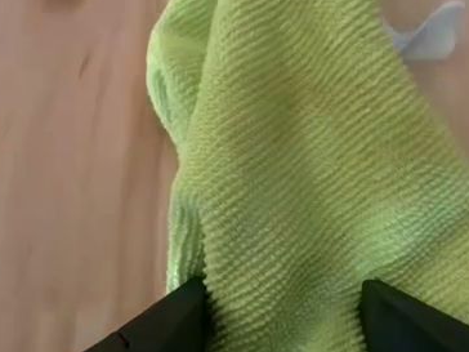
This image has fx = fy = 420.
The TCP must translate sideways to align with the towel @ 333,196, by 0.010 m to the right.
